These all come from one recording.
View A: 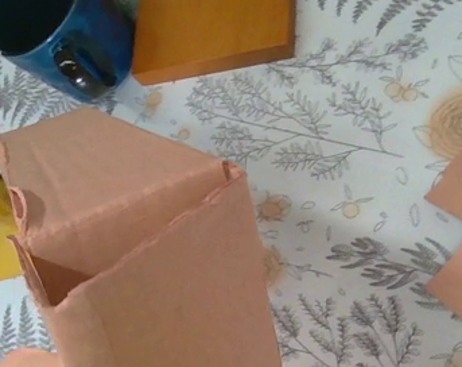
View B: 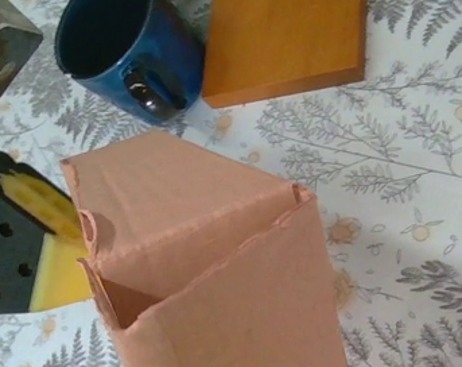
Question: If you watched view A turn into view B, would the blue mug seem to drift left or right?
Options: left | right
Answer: right

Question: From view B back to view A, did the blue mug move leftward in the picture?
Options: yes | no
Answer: yes

